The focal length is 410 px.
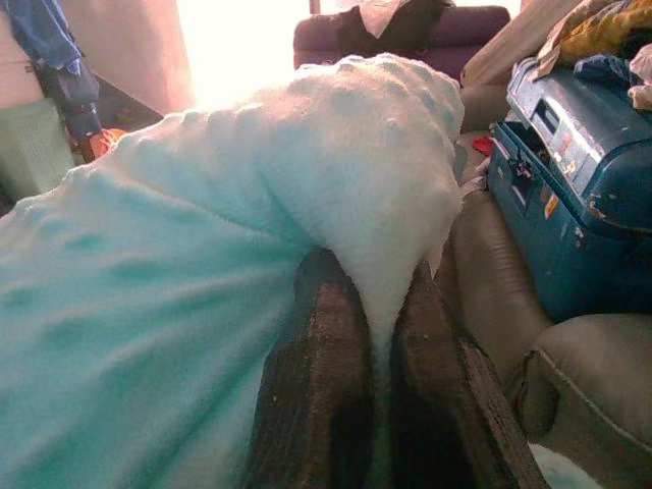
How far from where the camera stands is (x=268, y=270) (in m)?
0.102

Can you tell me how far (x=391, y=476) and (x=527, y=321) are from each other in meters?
0.710

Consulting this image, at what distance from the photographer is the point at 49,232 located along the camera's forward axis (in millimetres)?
129

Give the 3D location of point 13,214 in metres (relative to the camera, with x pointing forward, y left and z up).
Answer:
(0.147, 0.113, 0.008)

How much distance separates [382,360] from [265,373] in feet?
0.062

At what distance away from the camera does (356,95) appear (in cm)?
10.6

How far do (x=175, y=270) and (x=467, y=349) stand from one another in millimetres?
74

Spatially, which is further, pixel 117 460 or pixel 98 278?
pixel 98 278

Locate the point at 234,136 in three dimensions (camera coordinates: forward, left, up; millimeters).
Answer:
(119, 27, 29)

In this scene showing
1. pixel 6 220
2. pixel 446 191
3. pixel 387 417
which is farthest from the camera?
pixel 6 220

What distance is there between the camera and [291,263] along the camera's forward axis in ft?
0.333

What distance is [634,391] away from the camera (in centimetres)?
44.0

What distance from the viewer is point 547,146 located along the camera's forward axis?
0.755 m

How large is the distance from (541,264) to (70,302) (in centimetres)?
74.5

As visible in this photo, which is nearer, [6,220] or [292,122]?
[292,122]

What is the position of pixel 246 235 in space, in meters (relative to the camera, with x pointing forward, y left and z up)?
(0.106, 0.021, 0.000)

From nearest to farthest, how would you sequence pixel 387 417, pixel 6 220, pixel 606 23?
pixel 387 417, pixel 6 220, pixel 606 23

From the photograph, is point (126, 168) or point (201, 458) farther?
point (126, 168)

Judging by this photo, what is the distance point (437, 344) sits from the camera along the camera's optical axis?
62 millimetres

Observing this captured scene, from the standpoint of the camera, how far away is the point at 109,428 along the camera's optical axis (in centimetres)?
7.6

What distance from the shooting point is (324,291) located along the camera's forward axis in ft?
0.231

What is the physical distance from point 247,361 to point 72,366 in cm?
3.6

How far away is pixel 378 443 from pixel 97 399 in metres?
0.054
